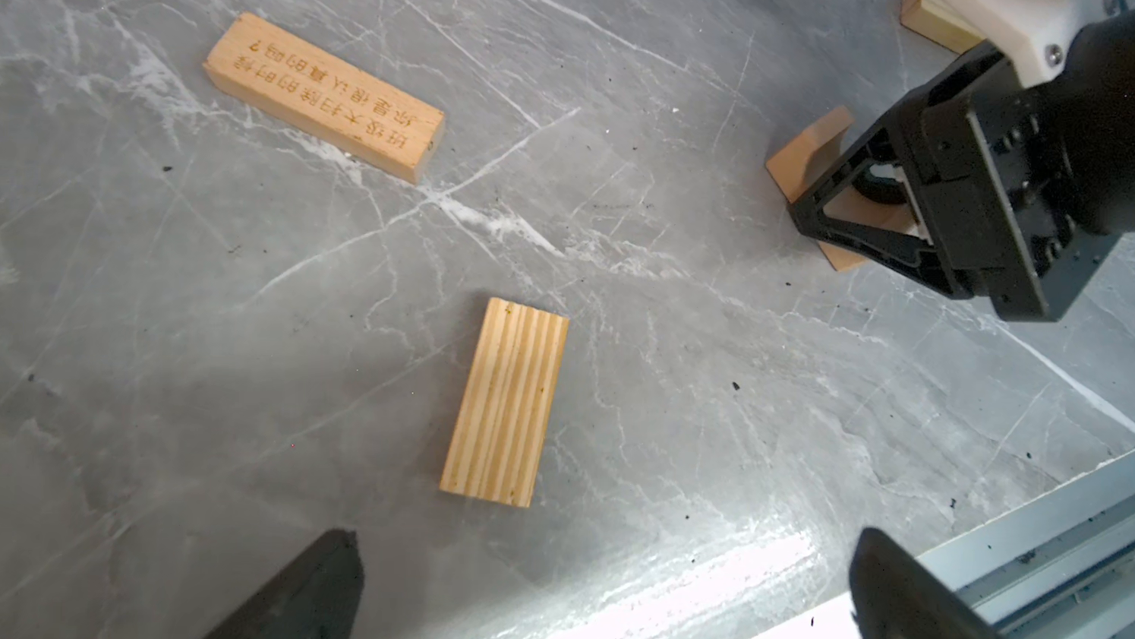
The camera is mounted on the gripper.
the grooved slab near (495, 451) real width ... 0.029 m
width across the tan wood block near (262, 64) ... 0.027 m
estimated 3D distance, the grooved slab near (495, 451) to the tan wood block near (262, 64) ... 0.147 m
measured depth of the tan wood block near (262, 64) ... 0.177 m
